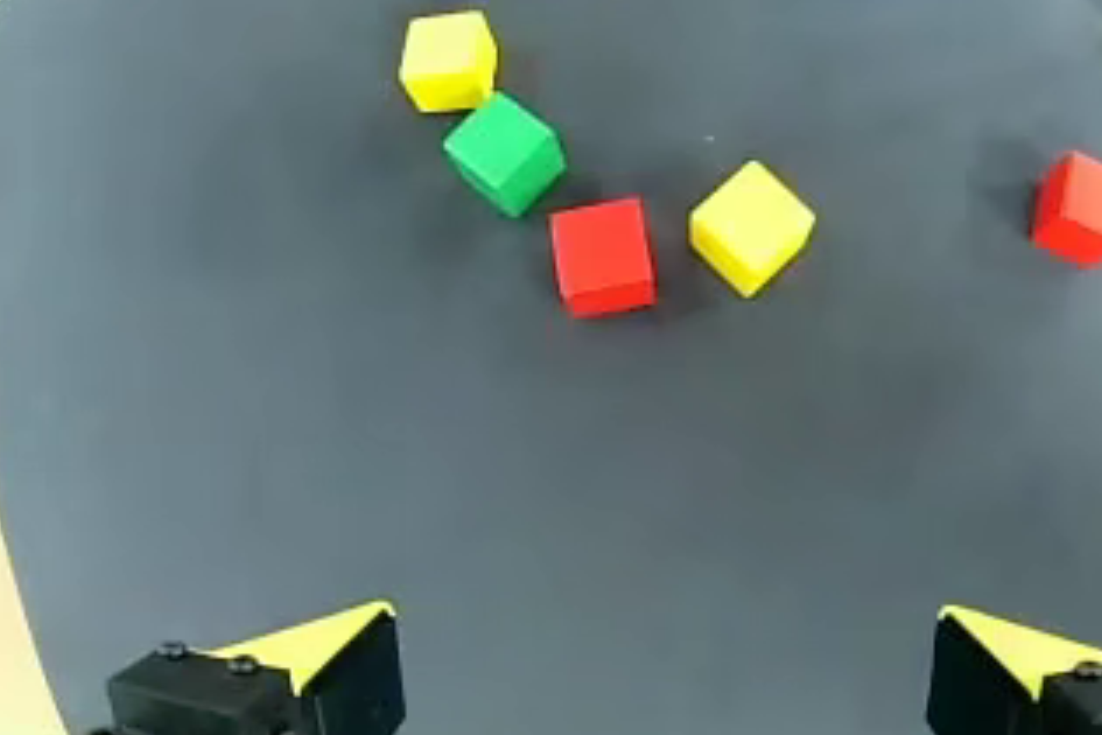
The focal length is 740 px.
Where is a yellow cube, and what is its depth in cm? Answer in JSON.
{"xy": [750, 225], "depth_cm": 24.0}
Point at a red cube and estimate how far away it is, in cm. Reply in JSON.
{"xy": [603, 260], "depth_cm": 24.0}
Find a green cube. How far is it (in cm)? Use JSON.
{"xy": [509, 155], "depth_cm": 24.9}
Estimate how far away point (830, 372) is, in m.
0.259
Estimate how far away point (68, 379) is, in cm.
27.0
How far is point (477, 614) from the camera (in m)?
0.245
